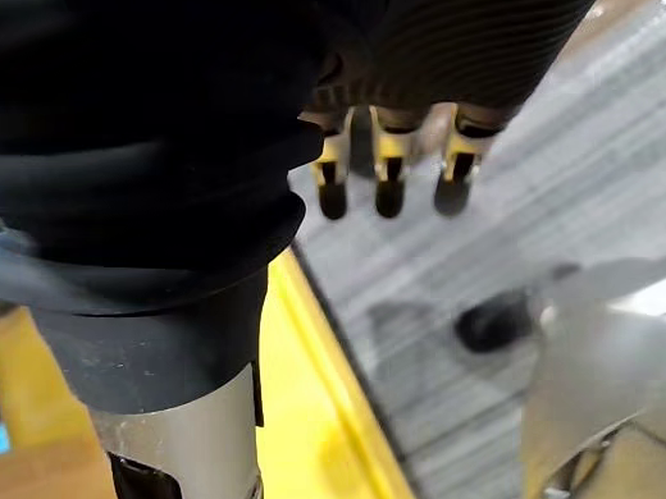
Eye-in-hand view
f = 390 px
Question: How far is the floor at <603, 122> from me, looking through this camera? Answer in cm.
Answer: approx. 53.3 centimeters

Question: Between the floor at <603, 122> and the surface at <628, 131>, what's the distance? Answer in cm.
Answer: approx. 3.2 centimeters

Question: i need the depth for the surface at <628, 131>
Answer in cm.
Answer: approx. 52.2 centimeters

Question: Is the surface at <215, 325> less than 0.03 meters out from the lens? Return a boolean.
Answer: false

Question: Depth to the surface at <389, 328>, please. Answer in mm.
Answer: approx. 602 millimeters

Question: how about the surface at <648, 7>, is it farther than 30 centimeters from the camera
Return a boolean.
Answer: true

